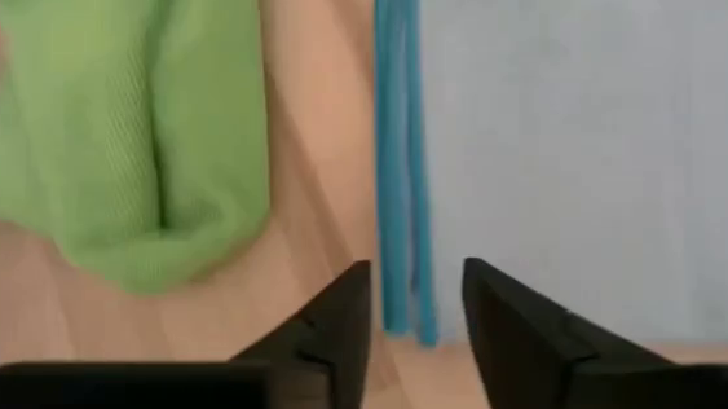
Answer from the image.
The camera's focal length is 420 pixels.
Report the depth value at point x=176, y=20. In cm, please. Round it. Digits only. 19
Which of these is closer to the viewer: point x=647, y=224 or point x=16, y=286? point x=647, y=224
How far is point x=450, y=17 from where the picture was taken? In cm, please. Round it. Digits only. 19
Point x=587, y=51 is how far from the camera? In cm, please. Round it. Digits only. 18
